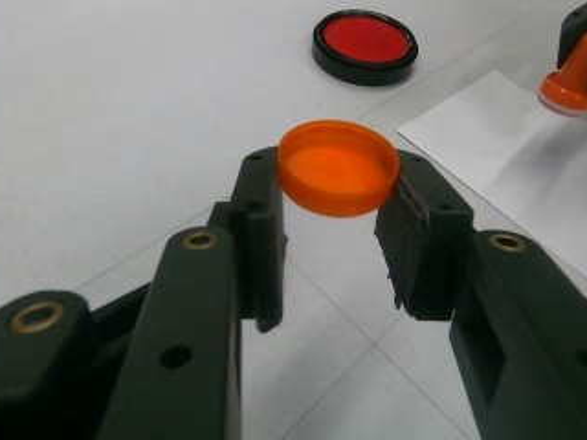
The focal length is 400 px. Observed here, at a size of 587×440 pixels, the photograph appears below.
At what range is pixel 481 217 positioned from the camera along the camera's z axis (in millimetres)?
193

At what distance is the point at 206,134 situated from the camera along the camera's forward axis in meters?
0.212

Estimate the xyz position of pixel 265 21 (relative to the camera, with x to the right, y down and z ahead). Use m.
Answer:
(-0.020, -0.141, 0.282)

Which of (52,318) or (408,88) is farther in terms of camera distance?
(408,88)

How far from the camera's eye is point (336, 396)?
14.0 cm

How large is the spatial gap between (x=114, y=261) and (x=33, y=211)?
4.6 cm

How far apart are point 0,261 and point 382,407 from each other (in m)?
0.158

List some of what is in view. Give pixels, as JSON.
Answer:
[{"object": "orange cap", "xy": [338, 167]}]

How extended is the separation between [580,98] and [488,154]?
1.98 inches

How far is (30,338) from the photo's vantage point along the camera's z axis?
56 millimetres

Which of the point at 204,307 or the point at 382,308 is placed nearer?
the point at 204,307

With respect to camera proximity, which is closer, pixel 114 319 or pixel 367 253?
pixel 114 319

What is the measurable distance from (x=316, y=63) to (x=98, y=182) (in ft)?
0.499

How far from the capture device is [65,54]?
0.793ft

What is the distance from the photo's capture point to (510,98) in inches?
9.96

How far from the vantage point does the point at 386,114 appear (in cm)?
23.3

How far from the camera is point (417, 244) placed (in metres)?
0.087

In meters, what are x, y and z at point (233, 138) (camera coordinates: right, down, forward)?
(-0.031, -0.043, 0.211)
